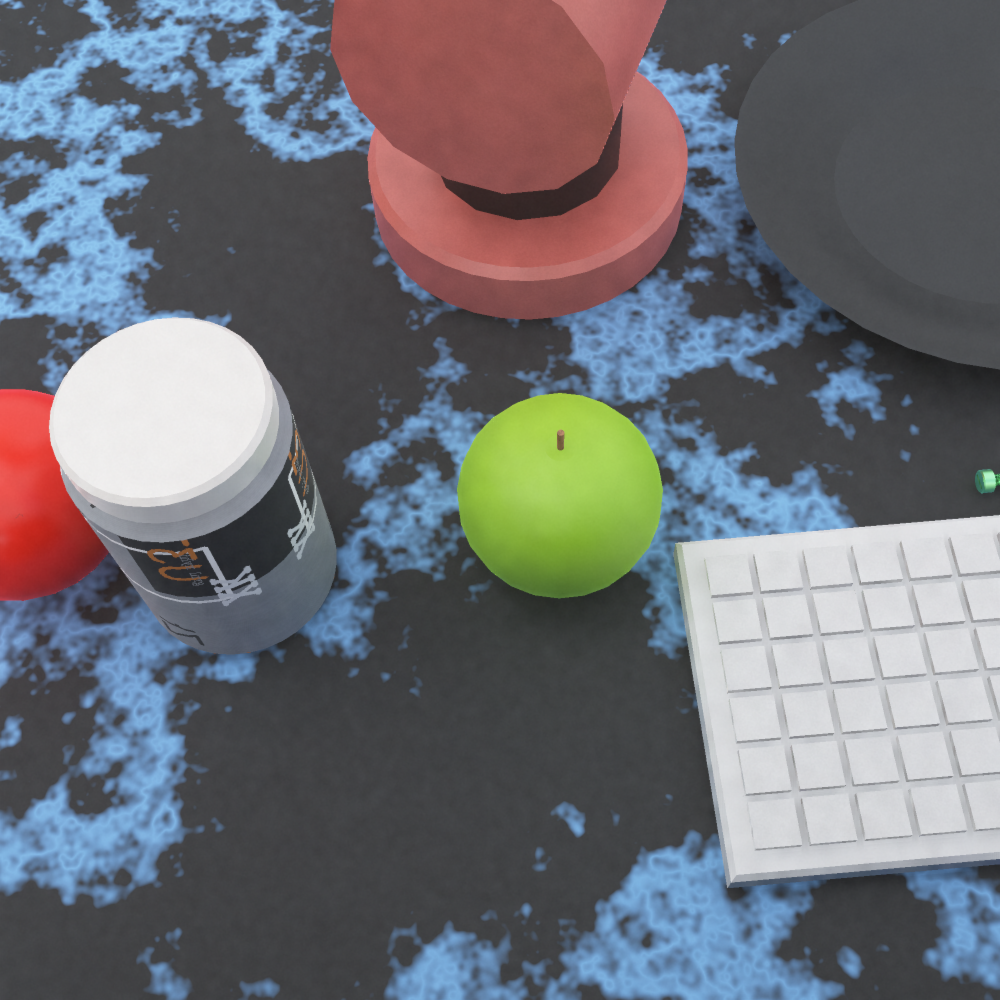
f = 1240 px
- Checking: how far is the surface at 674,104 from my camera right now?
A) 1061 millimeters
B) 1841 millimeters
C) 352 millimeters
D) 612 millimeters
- D)
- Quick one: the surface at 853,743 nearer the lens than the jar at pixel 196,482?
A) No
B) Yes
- A)
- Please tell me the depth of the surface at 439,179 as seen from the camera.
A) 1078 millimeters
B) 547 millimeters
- B)
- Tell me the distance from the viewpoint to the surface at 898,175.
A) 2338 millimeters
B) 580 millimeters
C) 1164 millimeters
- B)
